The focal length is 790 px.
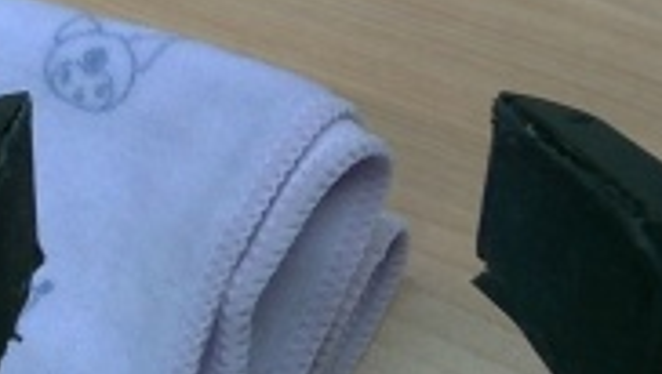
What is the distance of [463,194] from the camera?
0.639 feet

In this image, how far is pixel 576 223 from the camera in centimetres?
8.7

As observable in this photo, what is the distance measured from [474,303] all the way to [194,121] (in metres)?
0.073

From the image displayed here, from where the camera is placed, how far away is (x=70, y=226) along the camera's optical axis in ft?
0.508

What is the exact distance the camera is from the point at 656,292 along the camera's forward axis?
0.249 feet

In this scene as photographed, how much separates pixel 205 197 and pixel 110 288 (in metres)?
0.027

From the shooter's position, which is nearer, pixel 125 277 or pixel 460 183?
pixel 125 277

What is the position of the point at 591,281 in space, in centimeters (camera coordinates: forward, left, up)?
(8.5, -2.5, -0.9)

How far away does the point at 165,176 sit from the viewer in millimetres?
151

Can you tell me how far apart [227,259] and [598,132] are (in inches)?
2.61

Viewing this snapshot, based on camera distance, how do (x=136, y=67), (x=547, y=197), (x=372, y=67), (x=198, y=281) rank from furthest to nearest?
1. (x=372, y=67)
2. (x=136, y=67)
3. (x=198, y=281)
4. (x=547, y=197)

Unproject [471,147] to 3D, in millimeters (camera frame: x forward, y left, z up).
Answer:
(202, -33, 10)

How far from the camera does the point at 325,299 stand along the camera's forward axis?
14.8cm

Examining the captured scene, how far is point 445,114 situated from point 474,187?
0.071 feet

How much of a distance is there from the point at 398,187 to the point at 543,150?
0.342 feet

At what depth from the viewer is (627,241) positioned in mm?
79

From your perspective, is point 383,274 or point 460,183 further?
point 460,183

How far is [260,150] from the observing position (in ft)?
0.473

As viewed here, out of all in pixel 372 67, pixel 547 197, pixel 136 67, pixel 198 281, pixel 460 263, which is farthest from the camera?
pixel 372 67

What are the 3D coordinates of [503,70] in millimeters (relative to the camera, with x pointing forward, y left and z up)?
(214, -44, 31)

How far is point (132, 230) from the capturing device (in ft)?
0.495

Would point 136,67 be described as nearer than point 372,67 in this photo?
Yes
